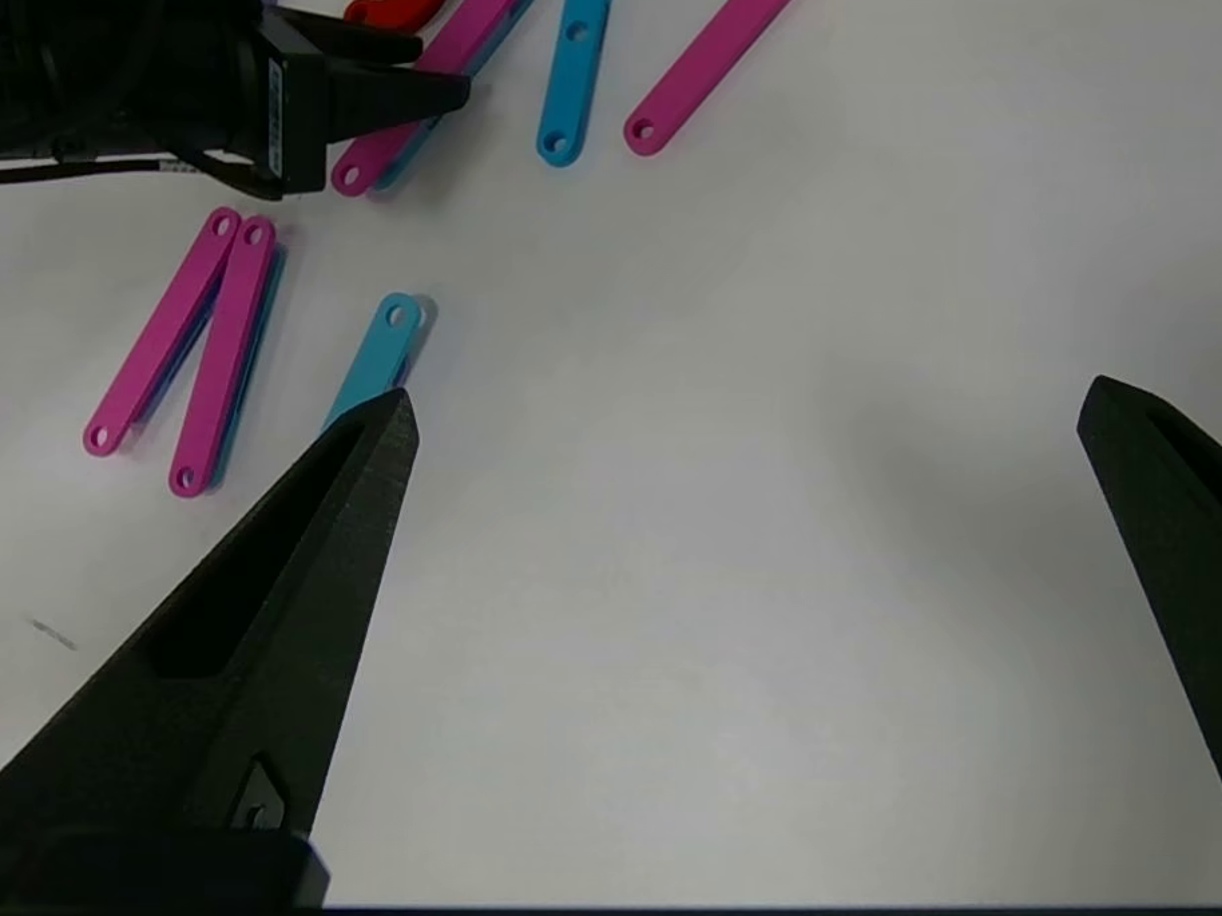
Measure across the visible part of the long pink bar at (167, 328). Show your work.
Actual size: about 12.8 cm
Edge pixels: (94, 455), (235, 212)
Size in the image = sqrt((235 - 94)^2 + (455 - 212)^2) = 281 px
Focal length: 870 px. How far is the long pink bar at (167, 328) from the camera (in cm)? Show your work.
Depth = focal length * actual size / size in the image = 870 * 12.8 / 281 = 39.6 cm
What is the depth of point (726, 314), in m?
0.330
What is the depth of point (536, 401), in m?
0.346
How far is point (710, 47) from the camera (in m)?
0.343
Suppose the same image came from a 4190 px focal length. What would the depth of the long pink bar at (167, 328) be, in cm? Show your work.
Depth = focal length * actual size / size in the image = 4190 * 12.8 / 281 = 190.9 cm
